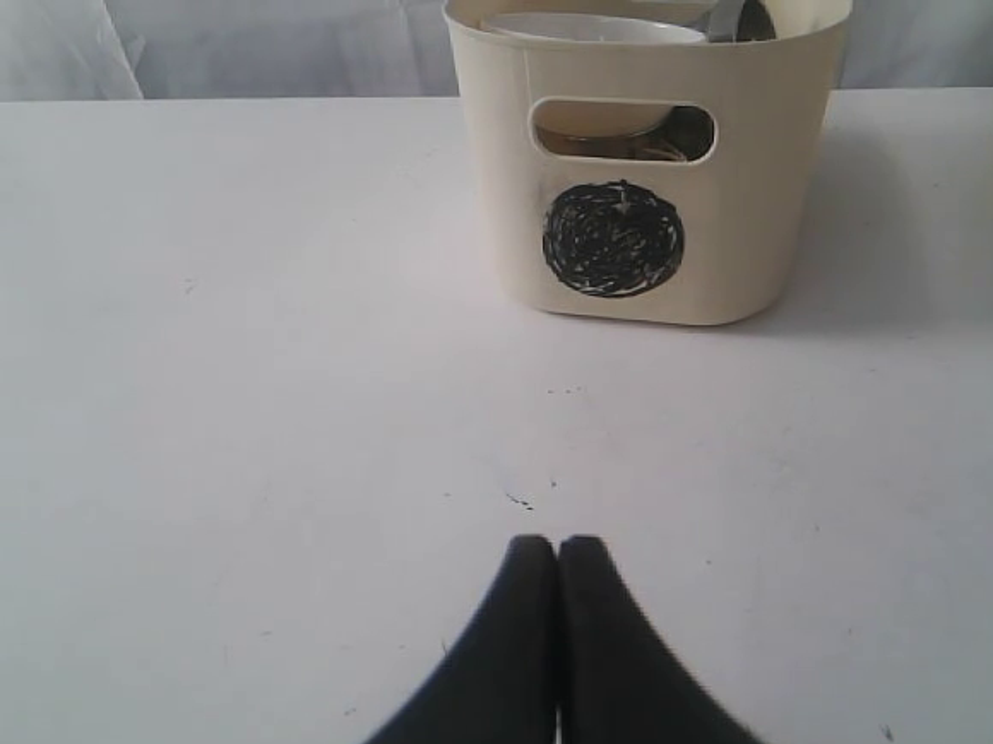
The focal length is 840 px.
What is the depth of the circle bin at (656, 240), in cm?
37.6
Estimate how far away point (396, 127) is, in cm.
64.5
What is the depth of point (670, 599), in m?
0.295
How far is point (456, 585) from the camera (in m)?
0.304
